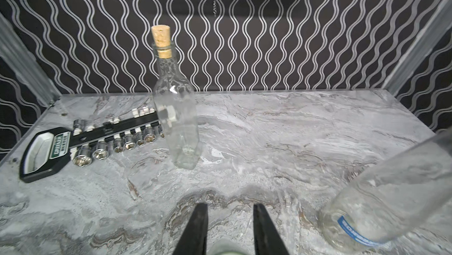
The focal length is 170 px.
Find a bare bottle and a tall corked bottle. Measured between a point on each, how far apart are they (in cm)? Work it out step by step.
Bare bottle: at (391, 197), depth ≈ 20.2 cm
Tall corked bottle: at (174, 90), depth ≈ 26.5 cm
Difference across the image ≈ 30.2 cm
Depth difference = 26.5 - 20.2 = 6.3 cm
Distance = √(difference across the image² + depth difference²) = √(30.2² + 6.3²) = 30.9 cm
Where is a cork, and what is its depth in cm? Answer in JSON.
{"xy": [160, 31], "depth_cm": 21.8}
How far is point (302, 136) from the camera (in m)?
0.477
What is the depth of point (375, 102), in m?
0.605
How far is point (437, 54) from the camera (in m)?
0.553
